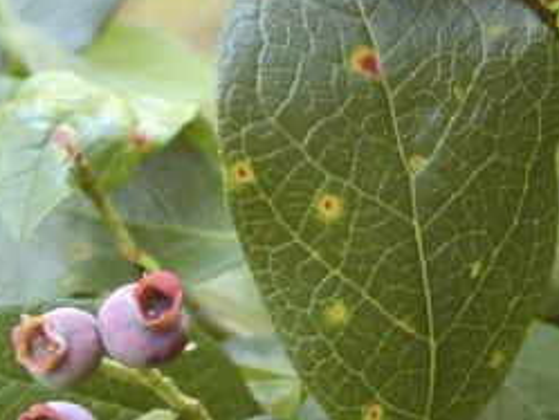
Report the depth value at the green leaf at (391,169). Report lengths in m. ~0.227 metres
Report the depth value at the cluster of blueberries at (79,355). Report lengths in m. ~0.229 metres
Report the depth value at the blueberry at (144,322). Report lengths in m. ~0.226 metres
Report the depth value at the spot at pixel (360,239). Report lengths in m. ~0.230 metres
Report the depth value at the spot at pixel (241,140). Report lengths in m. ~0.223 metres
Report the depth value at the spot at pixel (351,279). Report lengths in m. ~0.231 metres
